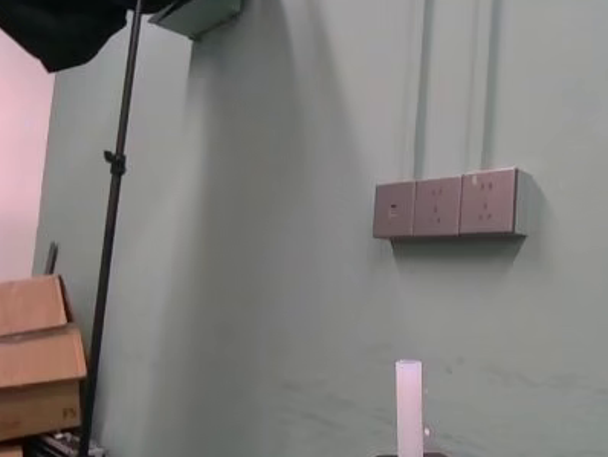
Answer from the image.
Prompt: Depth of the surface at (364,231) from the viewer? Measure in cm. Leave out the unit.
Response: 102.3

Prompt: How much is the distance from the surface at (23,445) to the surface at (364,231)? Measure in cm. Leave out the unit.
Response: 137.1

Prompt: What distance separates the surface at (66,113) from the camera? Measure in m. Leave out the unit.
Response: 2.412

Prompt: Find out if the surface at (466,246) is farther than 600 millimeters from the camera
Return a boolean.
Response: true

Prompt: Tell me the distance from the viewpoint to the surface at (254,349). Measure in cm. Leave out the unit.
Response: 123.8

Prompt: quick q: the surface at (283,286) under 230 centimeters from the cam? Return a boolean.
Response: true

